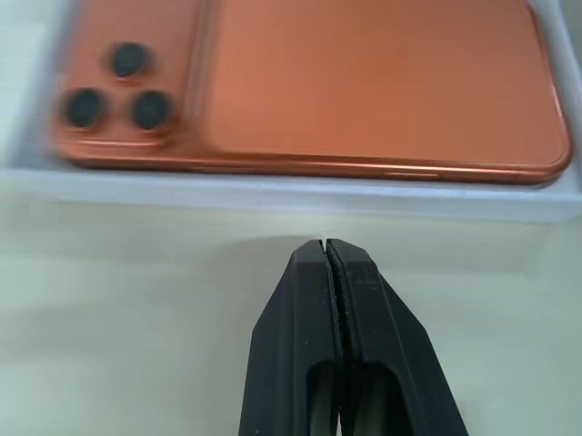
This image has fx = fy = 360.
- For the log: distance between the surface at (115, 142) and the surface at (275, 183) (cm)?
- 4.7 centimetres.
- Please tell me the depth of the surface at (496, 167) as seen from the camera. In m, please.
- 0.099 metres.
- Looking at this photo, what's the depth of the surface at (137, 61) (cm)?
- 10.9 centimetres.
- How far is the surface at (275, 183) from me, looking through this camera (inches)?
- 4.1 inches.
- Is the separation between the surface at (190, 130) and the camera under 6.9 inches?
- Yes.
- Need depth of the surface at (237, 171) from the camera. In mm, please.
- 104 millimetres.
